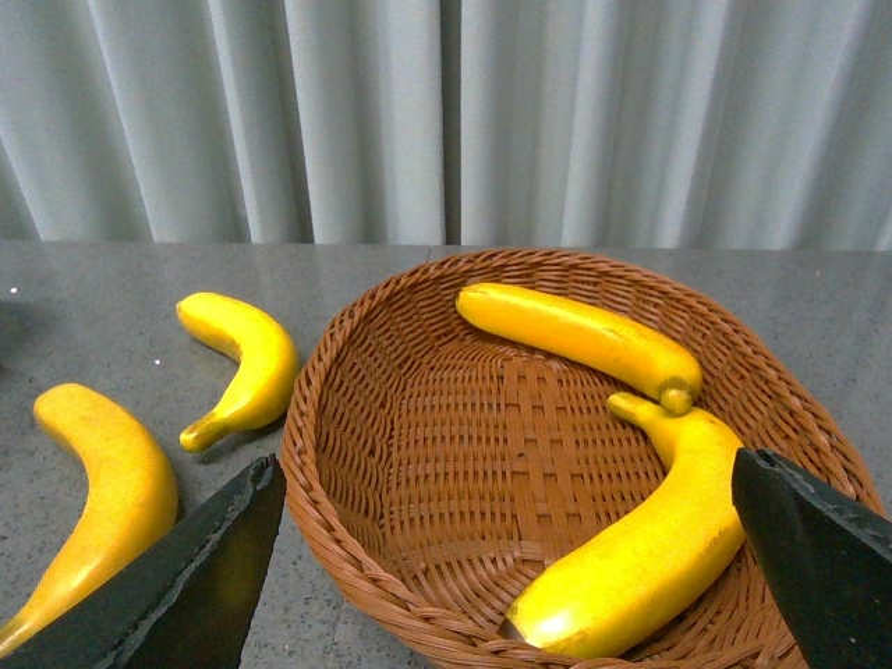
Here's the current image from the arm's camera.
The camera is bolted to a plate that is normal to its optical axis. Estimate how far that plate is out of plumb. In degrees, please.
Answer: 30
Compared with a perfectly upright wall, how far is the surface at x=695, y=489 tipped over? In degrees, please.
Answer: 83
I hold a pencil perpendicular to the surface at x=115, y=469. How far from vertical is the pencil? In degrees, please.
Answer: 3
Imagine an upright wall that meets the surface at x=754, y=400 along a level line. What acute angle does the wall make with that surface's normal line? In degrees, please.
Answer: 69
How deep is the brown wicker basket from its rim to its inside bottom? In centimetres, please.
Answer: 5.7
